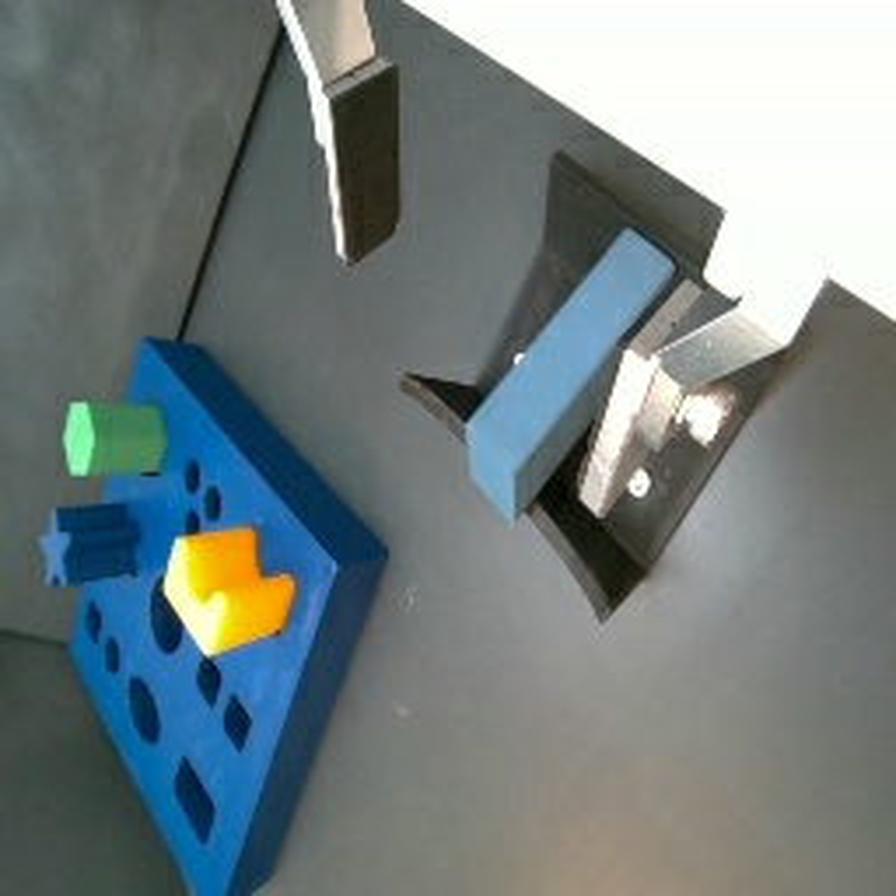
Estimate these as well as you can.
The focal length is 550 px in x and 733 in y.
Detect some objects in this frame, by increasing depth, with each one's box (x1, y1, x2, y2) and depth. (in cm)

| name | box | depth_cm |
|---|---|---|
| blue rectangular block | [466, 231, 676, 522] | 21.2 |
| yellow block | [164, 528, 294, 654] | 31.8 |
| green hexagonal block | [63, 402, 168, 476] | 35.8 |
| blue shape sorting board | [70, 340, 385, 896] | 36.8 |
| blue star-shaped block | [38, 504, 140, 588] | 38.4 |

